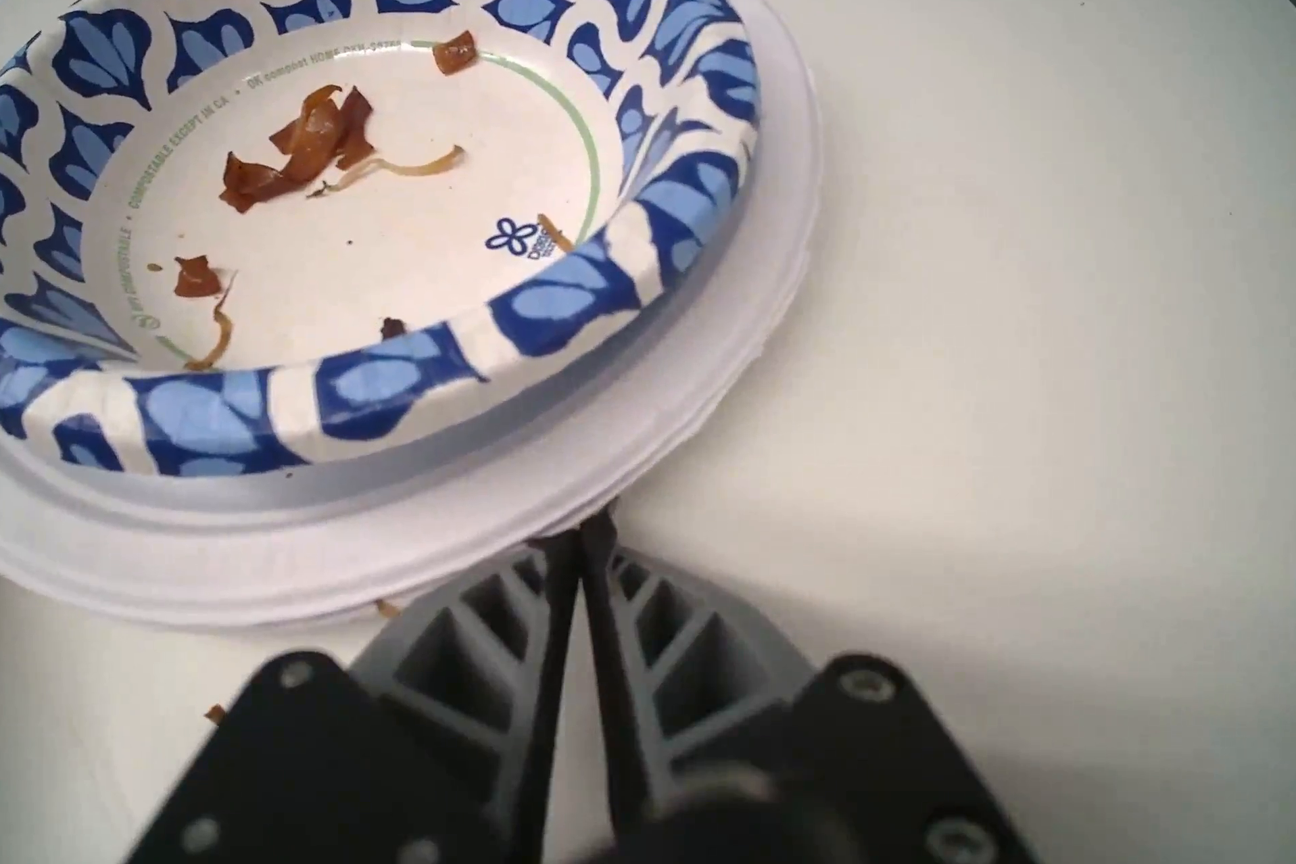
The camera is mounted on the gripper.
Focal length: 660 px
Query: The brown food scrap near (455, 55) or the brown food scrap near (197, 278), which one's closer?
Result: The brown food scrap near (197, 278)
